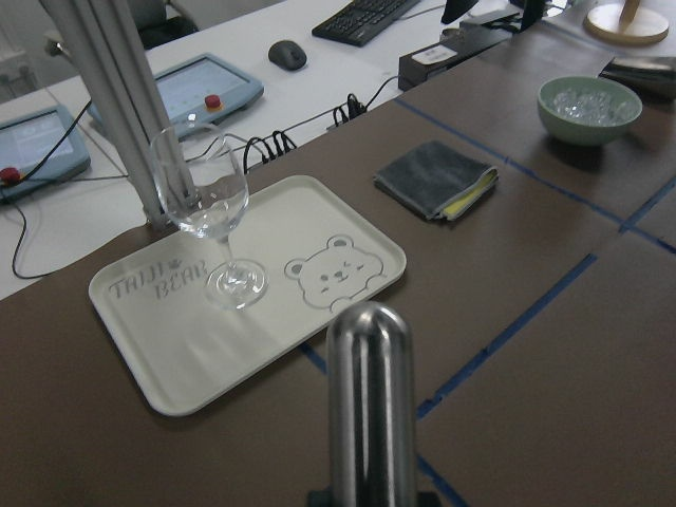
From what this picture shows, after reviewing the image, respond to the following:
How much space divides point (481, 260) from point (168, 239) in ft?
1.22

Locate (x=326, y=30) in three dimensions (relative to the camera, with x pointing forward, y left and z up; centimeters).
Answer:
(119.1, 2.8, 54.9)

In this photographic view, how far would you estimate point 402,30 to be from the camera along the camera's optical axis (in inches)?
47.36

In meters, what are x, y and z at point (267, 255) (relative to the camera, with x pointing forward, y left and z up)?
(0.580, 0.084, 0.002)

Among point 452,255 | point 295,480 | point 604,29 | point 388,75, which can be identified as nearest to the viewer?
point 295,480

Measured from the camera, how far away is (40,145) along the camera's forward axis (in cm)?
90.2

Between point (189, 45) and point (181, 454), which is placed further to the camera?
point (189, 45)

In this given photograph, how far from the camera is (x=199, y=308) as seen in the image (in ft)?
1.75

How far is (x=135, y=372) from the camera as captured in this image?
0.47m

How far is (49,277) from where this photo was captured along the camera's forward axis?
22.54 inches

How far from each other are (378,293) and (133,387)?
26.4cm

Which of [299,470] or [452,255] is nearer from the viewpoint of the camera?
[299,470]

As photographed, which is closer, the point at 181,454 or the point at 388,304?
the point at 181,454

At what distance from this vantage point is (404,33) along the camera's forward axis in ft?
3.92

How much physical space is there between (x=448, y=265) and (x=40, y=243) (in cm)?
62.0

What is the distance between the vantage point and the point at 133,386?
476mm

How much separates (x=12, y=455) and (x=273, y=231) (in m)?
0.34

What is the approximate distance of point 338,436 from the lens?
4.54 inches

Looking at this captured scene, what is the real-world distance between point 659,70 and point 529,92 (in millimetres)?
191

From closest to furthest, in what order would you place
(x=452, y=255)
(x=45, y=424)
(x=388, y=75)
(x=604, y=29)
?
(x=45, y=424)
(x=452, y=255)
(x=604, y=29)
(x=388, y=75)

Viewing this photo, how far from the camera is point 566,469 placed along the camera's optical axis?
407 mm

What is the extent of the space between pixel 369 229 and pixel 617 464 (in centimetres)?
33.9

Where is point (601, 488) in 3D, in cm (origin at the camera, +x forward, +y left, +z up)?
(39.6, -21.3, -18.8)
